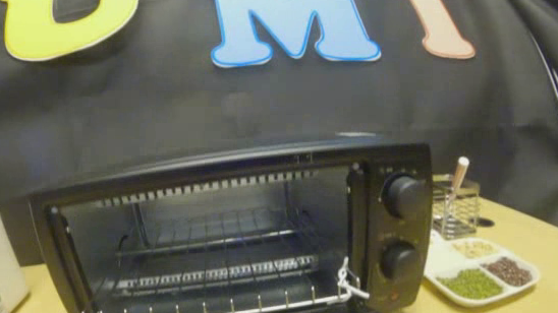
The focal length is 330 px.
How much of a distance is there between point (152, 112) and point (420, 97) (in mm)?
570

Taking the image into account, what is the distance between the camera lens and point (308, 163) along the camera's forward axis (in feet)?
0.839

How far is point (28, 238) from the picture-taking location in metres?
0.503

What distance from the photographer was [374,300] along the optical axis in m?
0.280

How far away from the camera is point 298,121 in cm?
63.9

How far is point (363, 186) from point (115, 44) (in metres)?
0.548

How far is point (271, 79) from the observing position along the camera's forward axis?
2.066 feet

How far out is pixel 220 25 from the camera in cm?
61.1

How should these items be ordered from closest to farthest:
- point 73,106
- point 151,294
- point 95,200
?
point 95,200 → point 151,294 → point 73,106

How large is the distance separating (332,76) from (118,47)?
16.58 inches

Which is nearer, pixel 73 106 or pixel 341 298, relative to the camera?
pixel 341 298

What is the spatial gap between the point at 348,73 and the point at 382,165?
17.54 inches

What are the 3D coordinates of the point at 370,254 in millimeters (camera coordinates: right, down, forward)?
(87, 96, 279)

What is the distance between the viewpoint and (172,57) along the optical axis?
0.588 metres

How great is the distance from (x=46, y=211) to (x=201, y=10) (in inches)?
21.79

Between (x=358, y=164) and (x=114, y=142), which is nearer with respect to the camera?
(x=358, y=164)

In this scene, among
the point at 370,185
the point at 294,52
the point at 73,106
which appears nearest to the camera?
the point at 370,185

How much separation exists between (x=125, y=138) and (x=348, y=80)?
46.1 centimetres

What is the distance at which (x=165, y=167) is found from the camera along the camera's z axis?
0.233m

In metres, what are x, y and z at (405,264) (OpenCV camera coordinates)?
(0.122, 0.104, 0.272)

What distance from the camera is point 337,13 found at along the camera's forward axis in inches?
26.14

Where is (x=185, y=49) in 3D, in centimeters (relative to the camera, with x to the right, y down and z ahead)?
(-16.5, -24.7, 59.4)

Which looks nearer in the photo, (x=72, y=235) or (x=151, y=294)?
(x=72, y=235)
